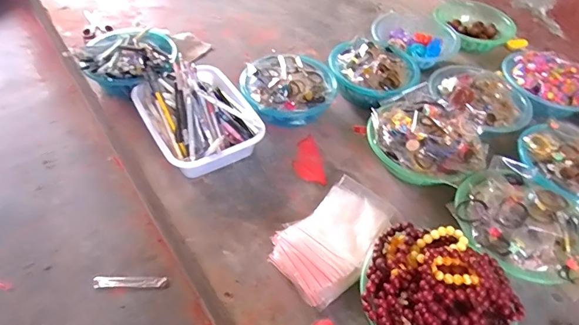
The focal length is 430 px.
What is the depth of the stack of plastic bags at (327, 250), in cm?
77.6
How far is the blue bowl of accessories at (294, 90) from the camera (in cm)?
101.5
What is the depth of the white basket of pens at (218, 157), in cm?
92.5
